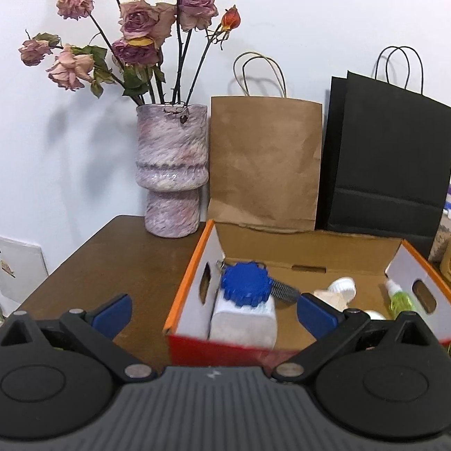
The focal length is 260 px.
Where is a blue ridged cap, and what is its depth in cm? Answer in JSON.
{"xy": [246, 284], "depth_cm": 25.7}
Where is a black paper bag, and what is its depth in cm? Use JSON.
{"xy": [386, 162], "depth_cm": 36.0}
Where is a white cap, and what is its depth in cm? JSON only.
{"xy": [344, 285], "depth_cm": 30.0}
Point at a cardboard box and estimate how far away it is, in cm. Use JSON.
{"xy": [307, 260], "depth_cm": 39.6}
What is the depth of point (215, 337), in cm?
23.7
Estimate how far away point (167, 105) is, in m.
0.367
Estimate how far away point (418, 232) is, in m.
0.390
